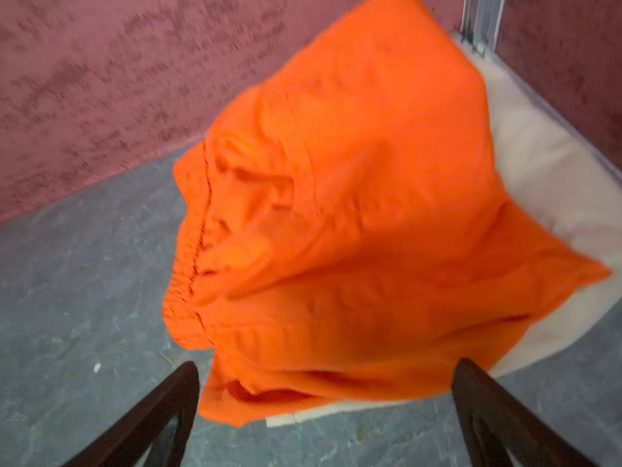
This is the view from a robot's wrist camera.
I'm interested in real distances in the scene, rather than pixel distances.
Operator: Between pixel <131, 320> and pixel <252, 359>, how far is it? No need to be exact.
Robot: 0.18 m
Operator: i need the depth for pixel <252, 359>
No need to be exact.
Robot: 0.17 m
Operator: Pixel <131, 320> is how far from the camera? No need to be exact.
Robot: 0.28 m
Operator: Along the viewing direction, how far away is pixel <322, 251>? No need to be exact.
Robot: 0.18 m
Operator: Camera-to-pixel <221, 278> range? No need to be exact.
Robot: 0.18 m
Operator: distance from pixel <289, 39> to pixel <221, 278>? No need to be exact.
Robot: 0.31 m
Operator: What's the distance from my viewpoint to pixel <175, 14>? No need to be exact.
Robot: 0.30 m
